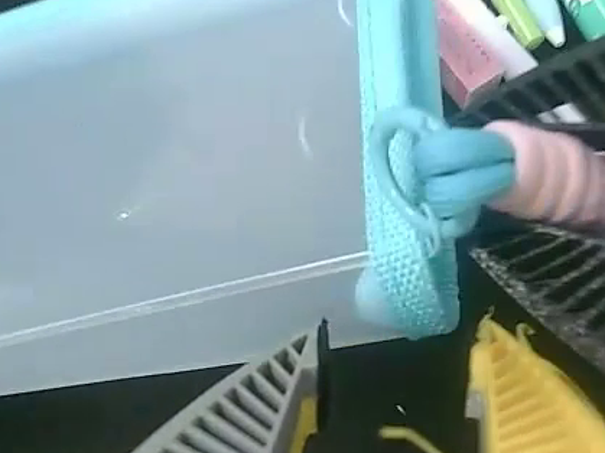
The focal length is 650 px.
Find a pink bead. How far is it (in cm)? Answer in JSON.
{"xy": [573, 188], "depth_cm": 11.4}
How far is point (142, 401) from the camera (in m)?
0.221
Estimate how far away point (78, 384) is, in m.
0.223
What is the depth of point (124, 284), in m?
0.195
